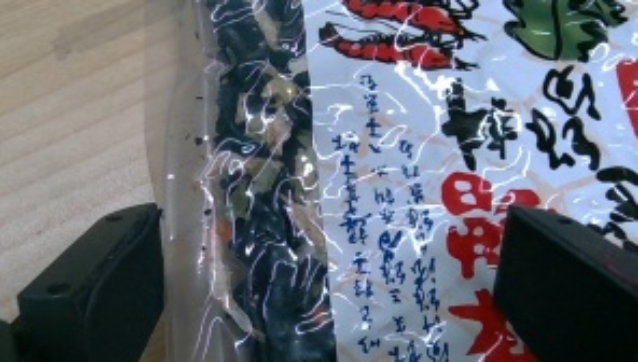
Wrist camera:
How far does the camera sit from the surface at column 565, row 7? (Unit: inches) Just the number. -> 5.2
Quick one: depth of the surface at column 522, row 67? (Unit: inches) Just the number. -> 4.9
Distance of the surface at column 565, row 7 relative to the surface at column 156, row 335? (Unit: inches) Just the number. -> 5.2
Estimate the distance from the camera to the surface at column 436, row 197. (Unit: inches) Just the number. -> 3.7
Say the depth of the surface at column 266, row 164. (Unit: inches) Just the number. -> 3.7
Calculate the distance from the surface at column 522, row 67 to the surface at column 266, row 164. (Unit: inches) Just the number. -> 2.9
